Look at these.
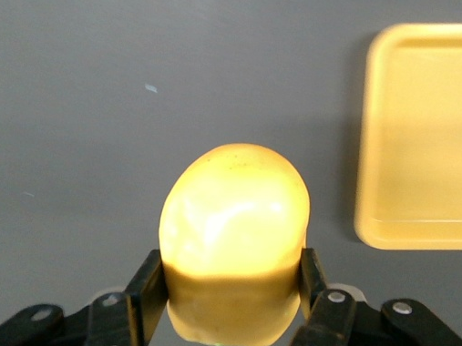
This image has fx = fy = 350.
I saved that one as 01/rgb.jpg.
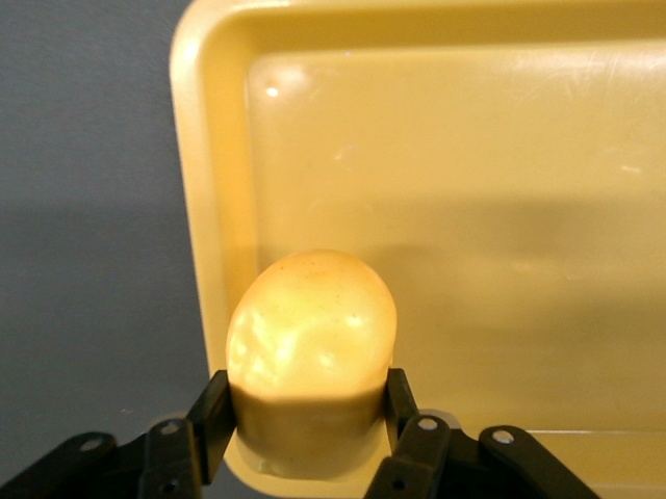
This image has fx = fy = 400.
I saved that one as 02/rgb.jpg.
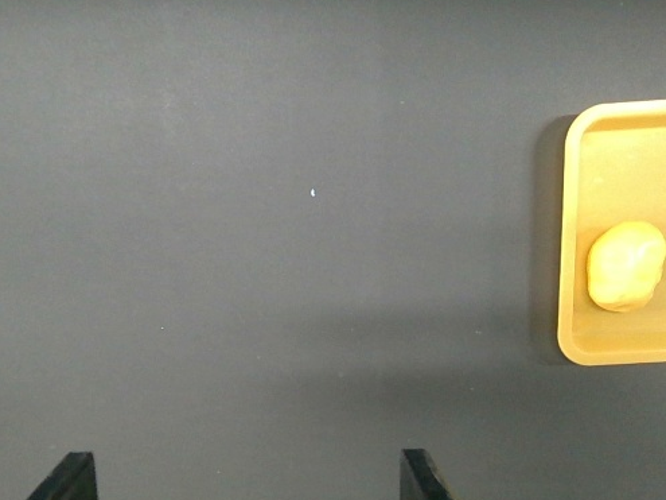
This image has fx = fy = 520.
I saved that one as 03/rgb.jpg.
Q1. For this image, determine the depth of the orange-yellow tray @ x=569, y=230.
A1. It's 519 mm away.

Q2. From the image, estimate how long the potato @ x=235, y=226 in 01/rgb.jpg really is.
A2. Somewhere around 89 mm.

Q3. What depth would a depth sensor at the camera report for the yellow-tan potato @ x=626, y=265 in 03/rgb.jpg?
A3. 500 mm from the camera.

